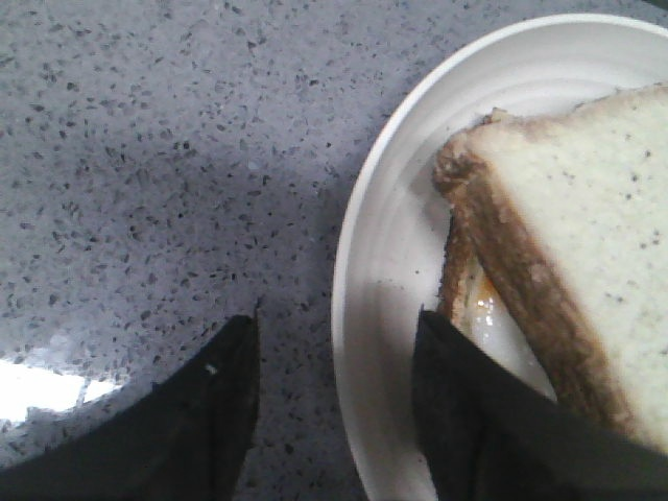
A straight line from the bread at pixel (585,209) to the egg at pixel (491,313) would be four centimetres long.
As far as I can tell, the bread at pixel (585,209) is thirteen centimetres from the camera.
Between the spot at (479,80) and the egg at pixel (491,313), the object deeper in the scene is the spot at (479,80).
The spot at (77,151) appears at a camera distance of fifteen centimetres.
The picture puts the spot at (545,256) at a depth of twelve centimetres.
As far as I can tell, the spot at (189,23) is sixteen centimetres from the camera.
